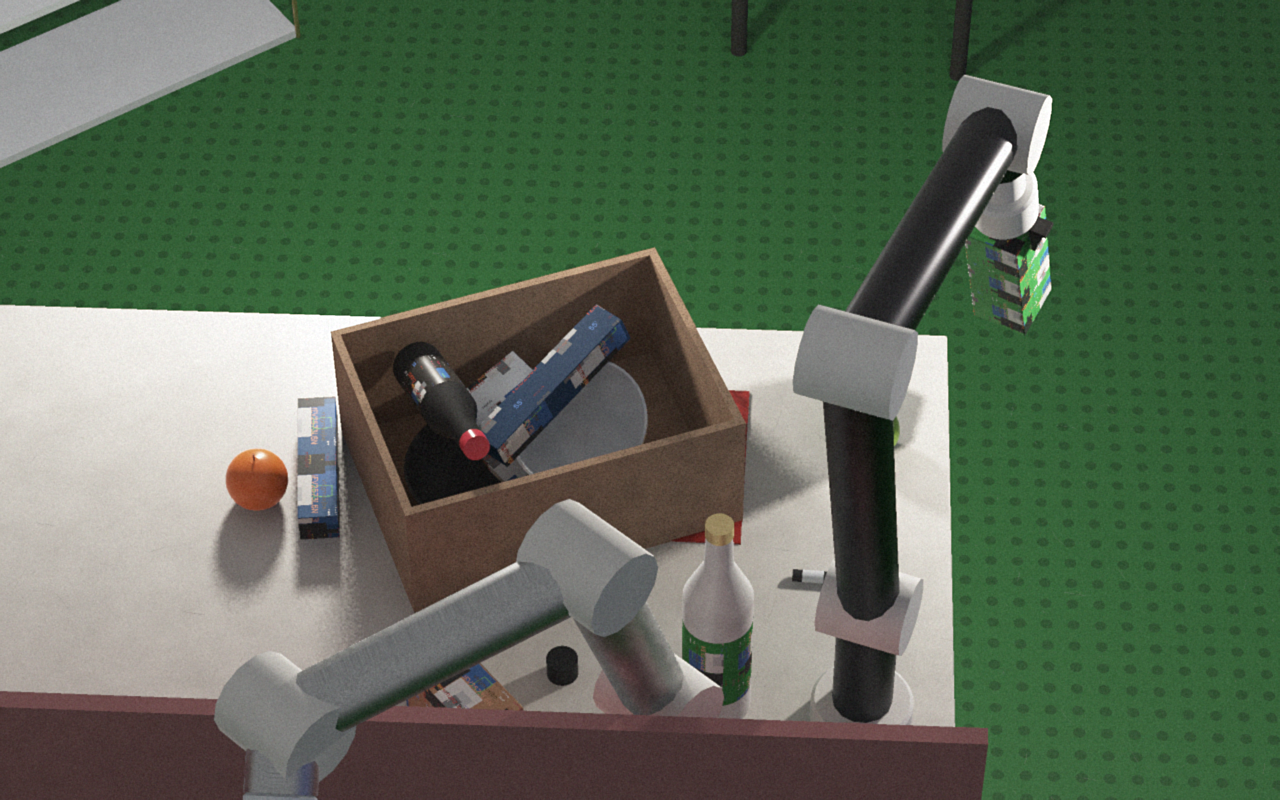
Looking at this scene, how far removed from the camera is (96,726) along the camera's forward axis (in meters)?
3.168

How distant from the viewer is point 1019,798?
439.7cm

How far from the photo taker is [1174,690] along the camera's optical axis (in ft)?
14.840

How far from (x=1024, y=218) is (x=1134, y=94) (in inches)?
78.93

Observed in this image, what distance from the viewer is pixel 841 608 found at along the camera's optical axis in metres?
3.305

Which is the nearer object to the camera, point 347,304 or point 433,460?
point 433,460

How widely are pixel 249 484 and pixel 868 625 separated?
0.785m

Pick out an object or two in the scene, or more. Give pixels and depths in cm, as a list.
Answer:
- cap (562, 665): 350.2 cm

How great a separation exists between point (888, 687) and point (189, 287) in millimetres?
2009

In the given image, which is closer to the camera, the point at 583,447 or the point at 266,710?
the point at 266,710

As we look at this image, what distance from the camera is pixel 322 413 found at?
3.746m

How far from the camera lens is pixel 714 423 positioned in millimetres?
3649

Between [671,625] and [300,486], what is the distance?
466mm

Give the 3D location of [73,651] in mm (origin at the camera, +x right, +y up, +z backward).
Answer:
(-637, -283, -3554)

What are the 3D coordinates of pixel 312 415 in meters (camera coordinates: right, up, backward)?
(-0.388, -0.018, -3.744)

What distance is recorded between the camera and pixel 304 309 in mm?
5051

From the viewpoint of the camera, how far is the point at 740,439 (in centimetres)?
357.1
